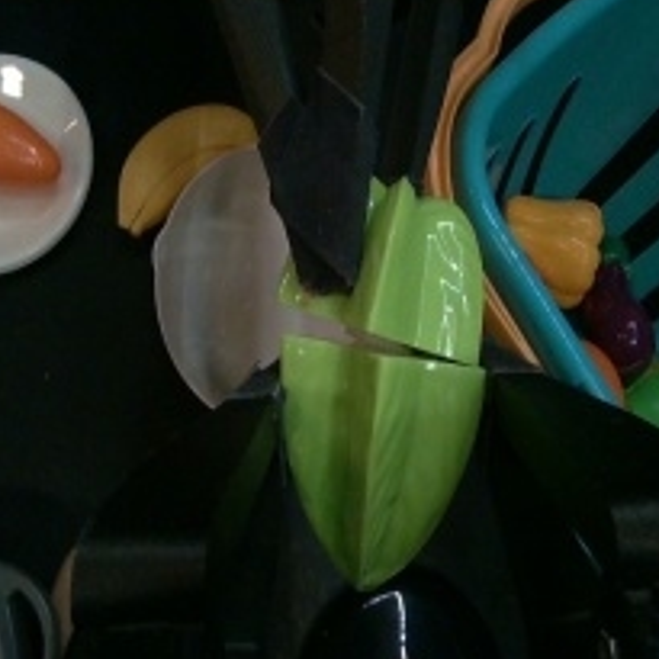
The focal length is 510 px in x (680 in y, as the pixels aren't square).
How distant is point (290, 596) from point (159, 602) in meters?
0.184

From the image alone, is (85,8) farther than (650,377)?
Yes

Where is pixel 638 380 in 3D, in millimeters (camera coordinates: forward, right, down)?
(226, 143, 18)

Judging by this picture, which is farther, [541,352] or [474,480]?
[474,480]

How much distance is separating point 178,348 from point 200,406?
27mm

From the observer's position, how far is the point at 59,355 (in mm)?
257

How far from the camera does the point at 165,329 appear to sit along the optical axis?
0.247 meters

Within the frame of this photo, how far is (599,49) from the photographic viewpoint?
192 millimetres

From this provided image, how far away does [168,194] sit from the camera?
266 mm

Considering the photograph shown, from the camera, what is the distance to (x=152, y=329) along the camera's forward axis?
26.7 centimetres

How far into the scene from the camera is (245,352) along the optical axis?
266mm

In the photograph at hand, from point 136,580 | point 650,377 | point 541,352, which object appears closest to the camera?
point 136,580

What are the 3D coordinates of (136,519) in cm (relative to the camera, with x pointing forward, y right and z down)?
(7.8, -2.9, 2.1)

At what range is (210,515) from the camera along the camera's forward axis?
7.8 centimetres

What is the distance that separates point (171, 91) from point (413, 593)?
251 mm

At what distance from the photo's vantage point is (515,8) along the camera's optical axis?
17.7 cm

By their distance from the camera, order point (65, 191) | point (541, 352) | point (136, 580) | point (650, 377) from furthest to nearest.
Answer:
point (65, 191) > point (650, 377) > point (541, 352) > point (136, 580)

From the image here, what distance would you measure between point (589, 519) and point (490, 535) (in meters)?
0.206

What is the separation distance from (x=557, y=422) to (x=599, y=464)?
0.043ft

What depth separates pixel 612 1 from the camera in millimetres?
176

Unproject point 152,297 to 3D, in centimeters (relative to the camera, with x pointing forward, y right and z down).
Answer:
(27.1, -9.3, -1.3)

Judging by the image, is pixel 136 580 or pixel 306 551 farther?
pixel 306 551

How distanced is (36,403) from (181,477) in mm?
200
